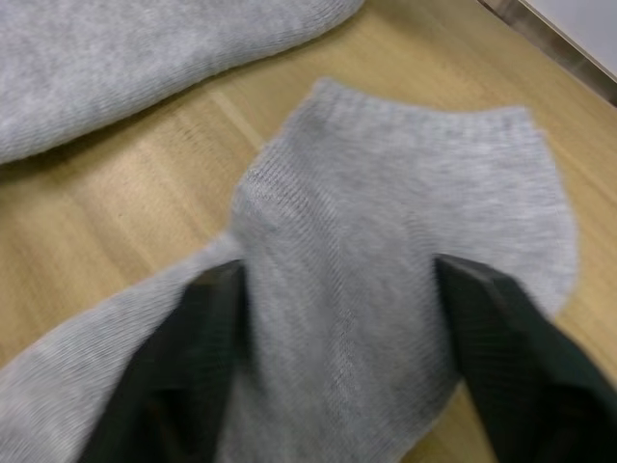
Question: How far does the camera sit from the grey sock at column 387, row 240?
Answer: Its depth is about 4.1 inches.

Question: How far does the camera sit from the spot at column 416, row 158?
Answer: Its depth is about 4.7 inches.

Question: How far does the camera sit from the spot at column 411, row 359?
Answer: Its depth is about 3.6 inches.

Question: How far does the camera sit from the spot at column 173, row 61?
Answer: Its depth is about 5.1 inches.

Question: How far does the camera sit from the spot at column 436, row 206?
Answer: Its depth is about 4.4 inches.

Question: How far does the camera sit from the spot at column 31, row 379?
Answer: Its depth is about 3.3 inches.

